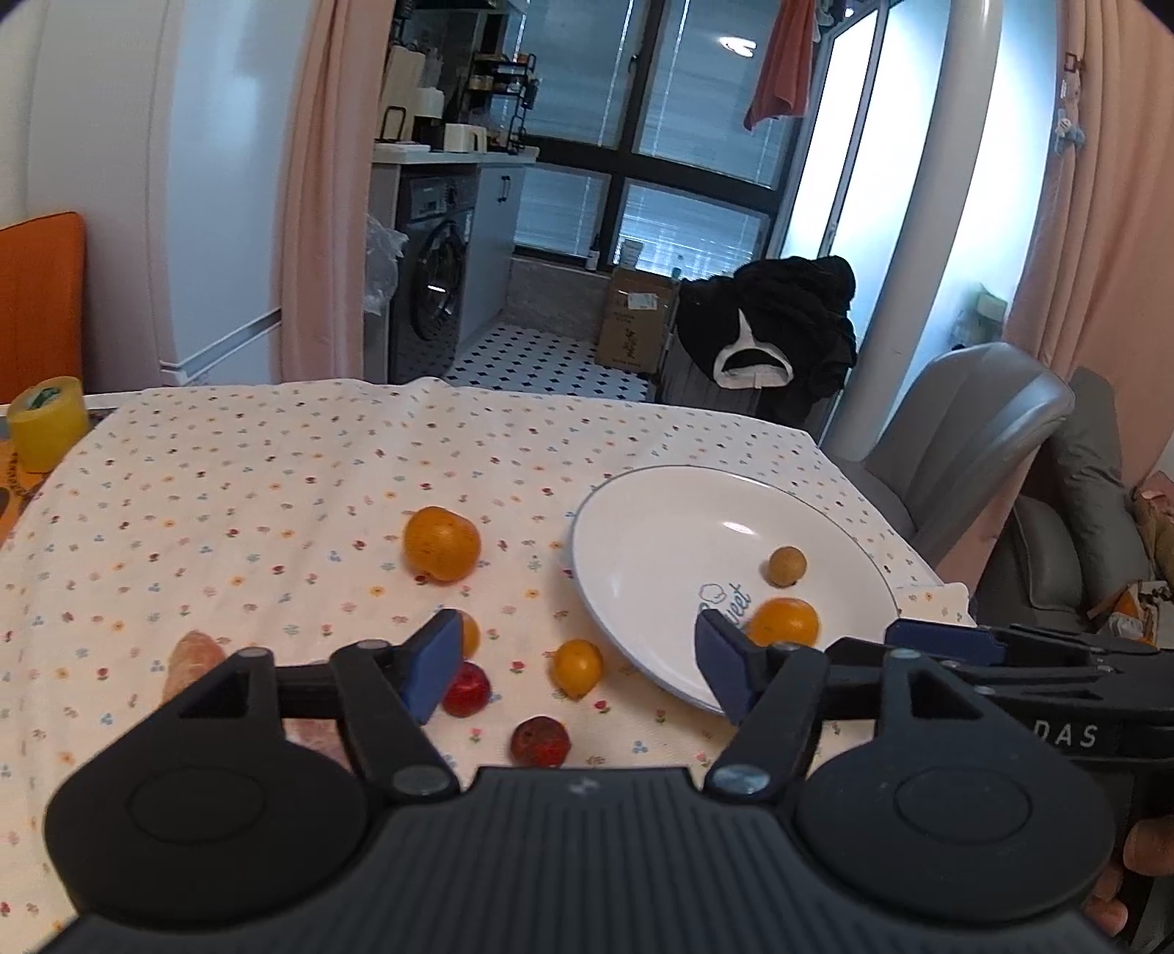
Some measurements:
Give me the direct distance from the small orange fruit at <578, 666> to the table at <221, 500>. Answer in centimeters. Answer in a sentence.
A string stretched from the small orange fruit at <578, 666> to the table at <221, 500> would measure 26.1 centimeters.

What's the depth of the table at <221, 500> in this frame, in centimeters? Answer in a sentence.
Relative to the camera, the table at <221, 500> sits at a depth of 31.2 centimeters.

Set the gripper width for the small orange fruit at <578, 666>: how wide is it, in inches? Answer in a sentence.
The small orange fruit at <578, 666> is approximately 1.1 inches in width.

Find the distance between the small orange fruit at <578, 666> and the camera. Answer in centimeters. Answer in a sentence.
From the lens, the small orange fruit at <578, 666> is about 25.2 centimeters away.

